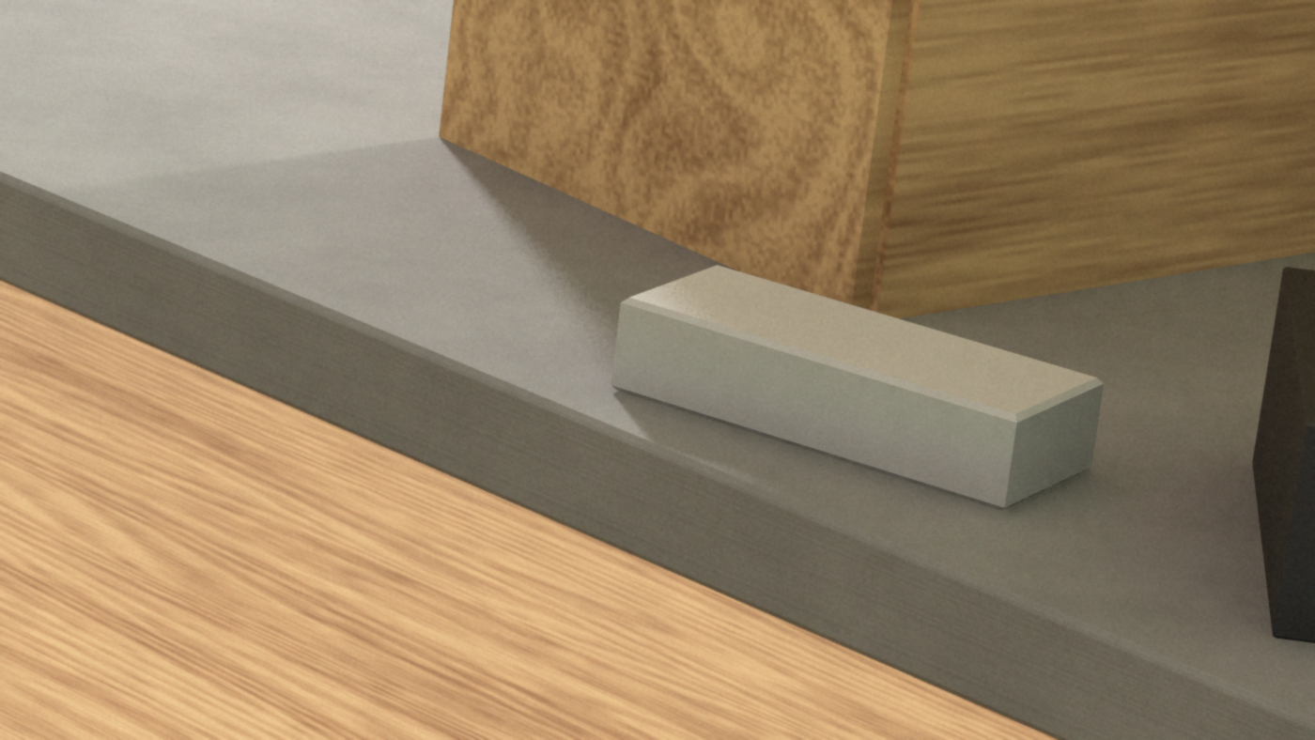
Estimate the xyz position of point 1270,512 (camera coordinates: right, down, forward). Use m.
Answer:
(0.144, 0.033, 1.327)

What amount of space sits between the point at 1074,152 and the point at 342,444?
229.7cm

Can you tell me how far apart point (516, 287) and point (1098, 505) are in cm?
18.8

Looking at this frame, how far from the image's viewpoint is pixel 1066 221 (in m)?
1.51

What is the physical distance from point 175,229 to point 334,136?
4.32 inches

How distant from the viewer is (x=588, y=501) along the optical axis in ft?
4.51

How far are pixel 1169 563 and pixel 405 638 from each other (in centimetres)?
214.9

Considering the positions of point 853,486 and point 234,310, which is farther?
point 234,310

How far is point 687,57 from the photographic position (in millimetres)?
1505

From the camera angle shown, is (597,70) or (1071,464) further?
(597,70)

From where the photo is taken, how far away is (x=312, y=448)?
3.76 meters

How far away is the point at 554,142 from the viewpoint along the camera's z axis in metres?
1.55

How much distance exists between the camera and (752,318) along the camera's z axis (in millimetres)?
1382

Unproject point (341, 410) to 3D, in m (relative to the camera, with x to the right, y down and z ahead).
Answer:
(-0.080, 0.010, 1.430)

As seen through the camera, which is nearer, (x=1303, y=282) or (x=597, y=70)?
(x=1303, y=282)

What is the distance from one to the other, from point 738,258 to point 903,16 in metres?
0.09

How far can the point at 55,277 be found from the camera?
1.50 metres

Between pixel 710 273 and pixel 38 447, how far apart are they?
2.32 m

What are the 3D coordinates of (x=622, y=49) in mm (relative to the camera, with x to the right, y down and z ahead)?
(-9, -87, 1525)

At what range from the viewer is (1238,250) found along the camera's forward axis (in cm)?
155.9

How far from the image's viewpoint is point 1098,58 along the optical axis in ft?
4.91
